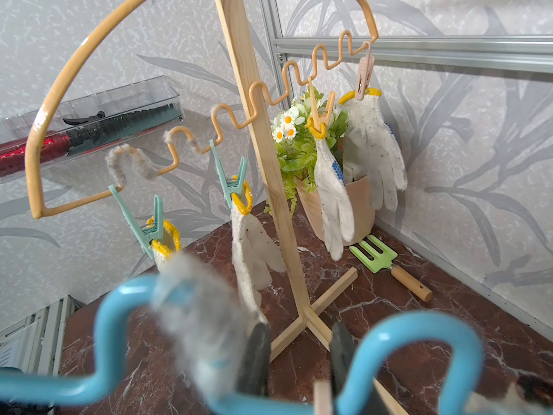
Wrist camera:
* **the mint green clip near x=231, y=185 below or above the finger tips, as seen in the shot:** above
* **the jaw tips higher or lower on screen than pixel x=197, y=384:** higher
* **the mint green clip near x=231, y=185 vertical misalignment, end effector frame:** 0.044 metres down
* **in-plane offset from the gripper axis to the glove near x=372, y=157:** 0.127 metres to the right / 0.081 metres down
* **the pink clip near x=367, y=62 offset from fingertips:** 0.098 metres to the right / 0.062 metres up / 0.352 metres forward
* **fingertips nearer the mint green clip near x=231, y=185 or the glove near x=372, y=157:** the mint green clip
